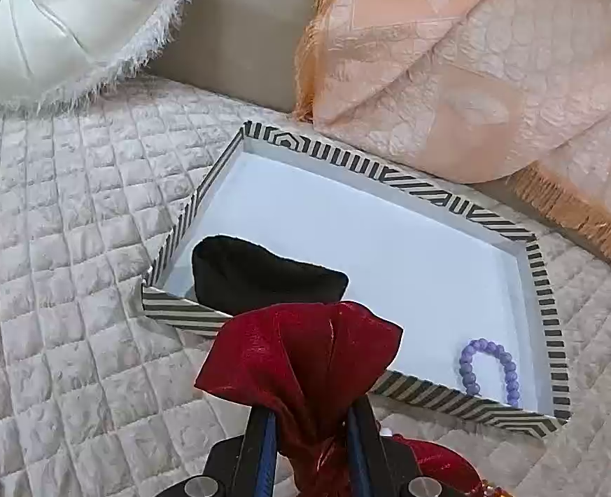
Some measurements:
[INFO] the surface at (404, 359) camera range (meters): 0.312
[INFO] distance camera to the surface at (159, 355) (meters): 0.264
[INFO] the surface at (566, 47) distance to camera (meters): 0.409
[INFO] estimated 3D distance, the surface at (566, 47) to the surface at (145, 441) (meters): 0.571
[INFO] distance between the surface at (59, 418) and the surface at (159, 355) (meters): 0.079
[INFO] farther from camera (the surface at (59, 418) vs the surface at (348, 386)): surface at (59, 418)
